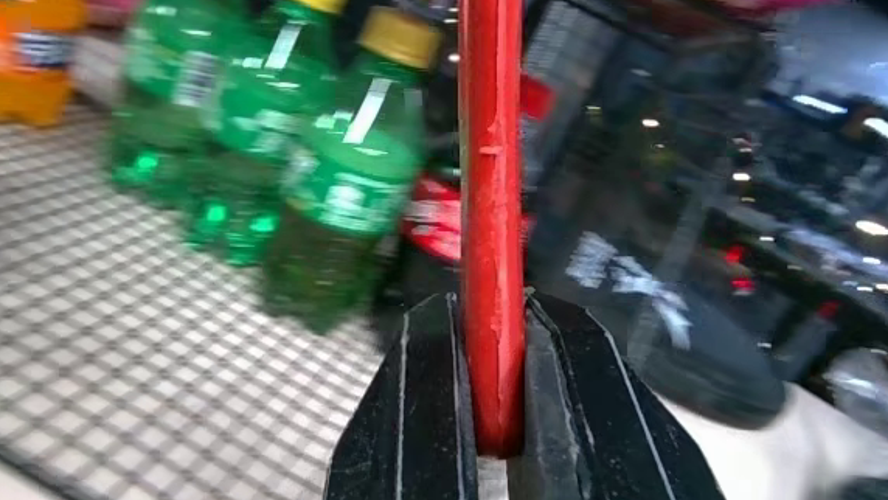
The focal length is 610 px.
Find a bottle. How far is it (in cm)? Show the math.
Location: (354, 166)
Opposite edges: (296, 314), (411, 17)
Span in pixels = sqrt((411 - 296)^2 + (314 - 17)^2) = 318 px
True span: about 15.3 cm
Depth = focal length * true span / span in pixels = 610 * 15.3 / 318 = 29.3 cm
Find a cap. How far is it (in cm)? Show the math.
Location: (399, 38)
Opposite edges: (367, 23), (435, 52)
Span in pixels = sqrt((435 - 367)^2 + (52 - 23)^2) = 74 px
True span: about 3.2 cm
Depth = focal length * true span / span in pixels = 610 * 3.2 / 74 = 26.4 cm
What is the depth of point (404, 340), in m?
0.08
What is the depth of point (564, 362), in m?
0.08
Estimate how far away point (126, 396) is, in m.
0.23
